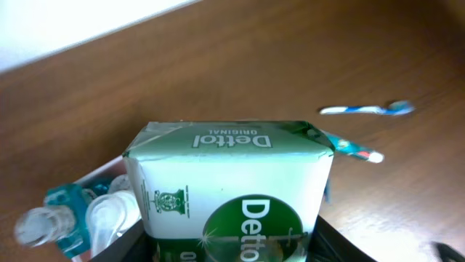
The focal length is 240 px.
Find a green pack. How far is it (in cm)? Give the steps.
Position in the image: (228, 177)
Edges: (134, 191), (322, 191)
Apparent size = 322 - 134 = 188 px
True size ≈ 5.1 cm
Distance = focal length · true size / apparent size = 240 · 5.1 / 188 = 6.5 cm
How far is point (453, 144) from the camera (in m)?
0.471
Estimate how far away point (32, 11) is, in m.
0.348
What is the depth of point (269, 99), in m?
0.451
